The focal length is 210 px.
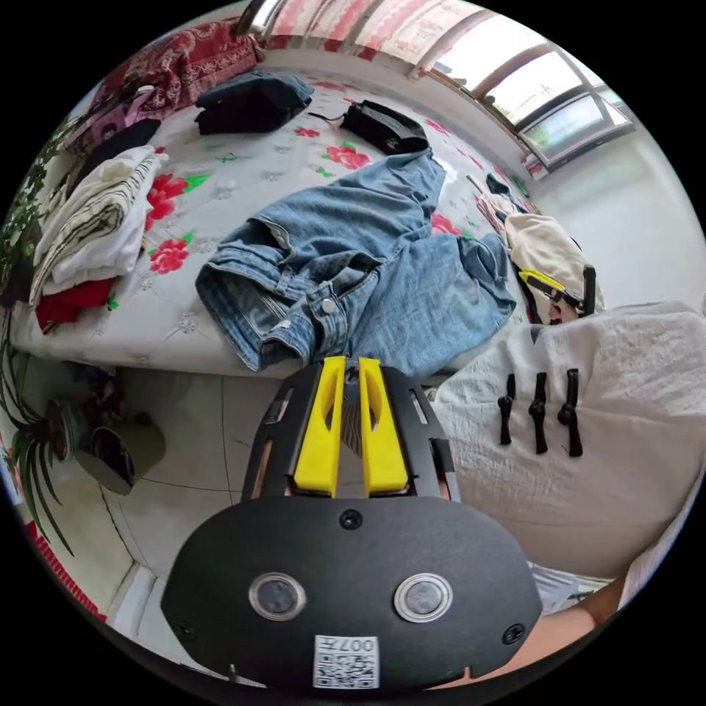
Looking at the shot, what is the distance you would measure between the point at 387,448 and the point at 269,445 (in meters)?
0.04

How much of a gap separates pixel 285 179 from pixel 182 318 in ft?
1.27

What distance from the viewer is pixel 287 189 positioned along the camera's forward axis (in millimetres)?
358

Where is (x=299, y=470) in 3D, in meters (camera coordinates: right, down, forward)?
(-0.019, 0.038, 0.064)

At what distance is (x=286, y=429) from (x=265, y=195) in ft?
1.59

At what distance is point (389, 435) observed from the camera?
77 millimetres

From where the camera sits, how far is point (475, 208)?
629 millimetres

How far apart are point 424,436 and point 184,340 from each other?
342 millimetres

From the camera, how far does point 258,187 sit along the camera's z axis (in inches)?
13.08

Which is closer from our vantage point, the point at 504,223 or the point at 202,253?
the point at 202,253

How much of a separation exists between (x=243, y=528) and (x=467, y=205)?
97.7 centimetres

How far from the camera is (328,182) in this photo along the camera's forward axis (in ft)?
1.31

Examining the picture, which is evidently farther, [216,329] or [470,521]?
[216,329]

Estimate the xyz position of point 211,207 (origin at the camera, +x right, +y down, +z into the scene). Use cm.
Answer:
(-29.1, -30.5, 28.9)

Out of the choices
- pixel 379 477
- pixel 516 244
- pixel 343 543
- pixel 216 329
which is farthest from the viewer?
pixel 516 244

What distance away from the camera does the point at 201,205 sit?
0.28m

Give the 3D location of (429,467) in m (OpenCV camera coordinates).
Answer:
(0.026, 0.038, 0.064)

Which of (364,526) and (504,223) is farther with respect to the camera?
(504,223)

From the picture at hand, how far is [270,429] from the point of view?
0.249 feet

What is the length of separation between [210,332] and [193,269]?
12.5cm

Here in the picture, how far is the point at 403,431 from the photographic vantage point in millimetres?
78

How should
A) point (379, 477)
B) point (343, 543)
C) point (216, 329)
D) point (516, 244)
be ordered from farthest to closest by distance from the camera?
point (516, 244) > point (216, 329) > point (379, 477) > point (343, 543)

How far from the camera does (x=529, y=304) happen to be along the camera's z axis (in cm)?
68.1
